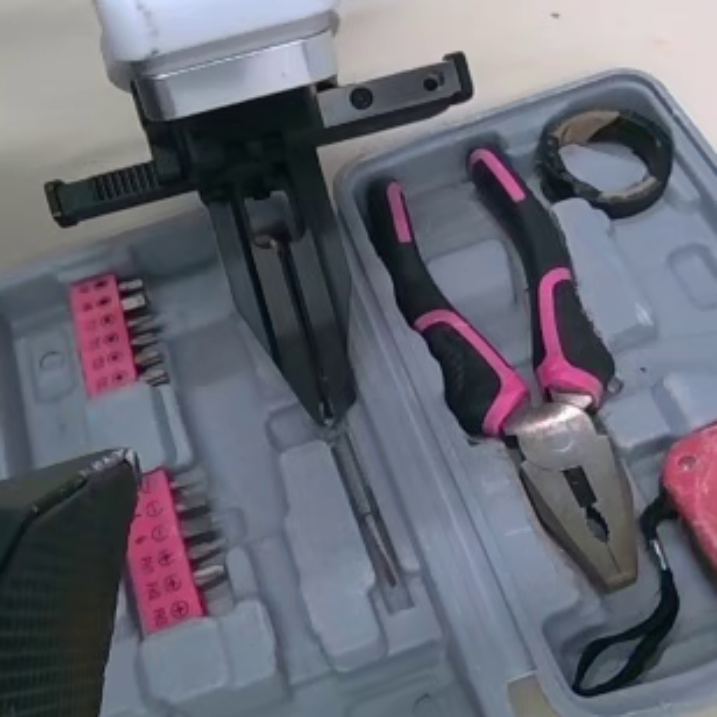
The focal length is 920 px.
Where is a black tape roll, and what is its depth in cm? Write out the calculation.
Position in the image: (643, 136)
Edge pixels: (544, 142), (669, 178)
Apparent size = sqrt((669 - 544)**2 + (178 - 142)**2) = 130 px
Physical size ~ 4.3 cm
Depth = focal length * physical size / apparent size = 920 * 4.3 / 130 = 30.4 cm
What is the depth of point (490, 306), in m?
0.29
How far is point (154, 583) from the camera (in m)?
0.25
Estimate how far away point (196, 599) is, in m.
0.24
